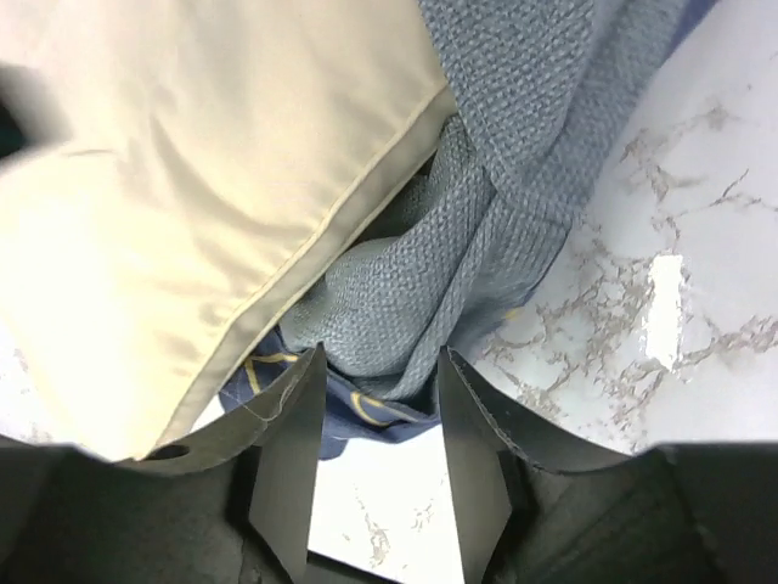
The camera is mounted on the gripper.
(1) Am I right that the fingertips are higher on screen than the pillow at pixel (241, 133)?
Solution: no
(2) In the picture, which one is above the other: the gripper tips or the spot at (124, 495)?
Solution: the gripper tips
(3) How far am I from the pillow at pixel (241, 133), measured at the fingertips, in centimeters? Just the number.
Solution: 8.8
